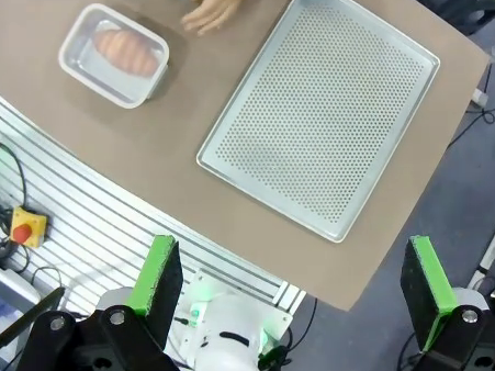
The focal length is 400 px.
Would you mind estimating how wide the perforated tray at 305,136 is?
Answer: 30.5 centimetres
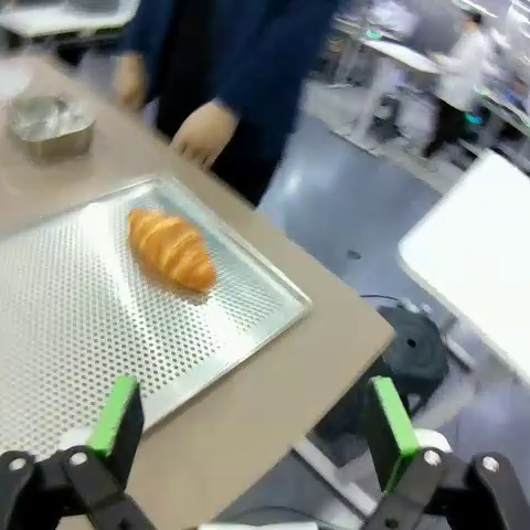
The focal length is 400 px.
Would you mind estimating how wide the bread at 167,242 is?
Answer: 6.9 centimetres
